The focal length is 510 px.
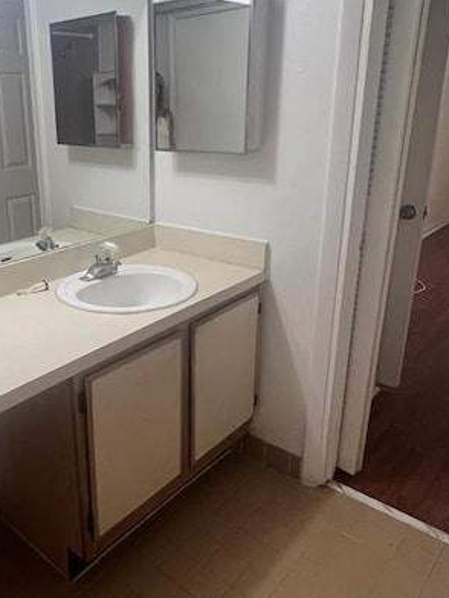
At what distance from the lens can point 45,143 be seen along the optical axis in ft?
5.61

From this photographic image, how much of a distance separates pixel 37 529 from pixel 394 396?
6.14ft

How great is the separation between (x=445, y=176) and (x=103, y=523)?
5504mm

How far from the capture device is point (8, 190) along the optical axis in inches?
63.6

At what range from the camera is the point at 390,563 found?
181cm

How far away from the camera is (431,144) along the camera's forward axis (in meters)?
2.40

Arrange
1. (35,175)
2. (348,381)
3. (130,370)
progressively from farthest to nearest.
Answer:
(348,381)
(35,175)
(130,370)

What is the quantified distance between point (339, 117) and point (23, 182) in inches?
41.0

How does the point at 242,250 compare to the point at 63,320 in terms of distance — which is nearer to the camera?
the point at 63,320

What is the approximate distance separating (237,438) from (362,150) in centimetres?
116

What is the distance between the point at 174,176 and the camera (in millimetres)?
2026

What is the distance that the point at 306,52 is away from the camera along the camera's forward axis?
5.41 feet

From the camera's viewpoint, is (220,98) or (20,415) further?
(220,98)

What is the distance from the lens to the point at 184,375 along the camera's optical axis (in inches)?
65.3

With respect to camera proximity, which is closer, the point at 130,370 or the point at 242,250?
the point at 130,370

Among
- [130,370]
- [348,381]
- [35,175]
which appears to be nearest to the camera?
[130,370]

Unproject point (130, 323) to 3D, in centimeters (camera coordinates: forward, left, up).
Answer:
(142, 28, -7)

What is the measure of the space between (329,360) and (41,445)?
1.04 meters

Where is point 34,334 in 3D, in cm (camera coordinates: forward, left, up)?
(133, 53, -10)

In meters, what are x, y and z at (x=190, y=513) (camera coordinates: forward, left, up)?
(1.90, 0.15, -0.77)

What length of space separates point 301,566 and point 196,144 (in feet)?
4.77

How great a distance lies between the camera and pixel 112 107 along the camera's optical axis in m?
1.90

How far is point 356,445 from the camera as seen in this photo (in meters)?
2.13
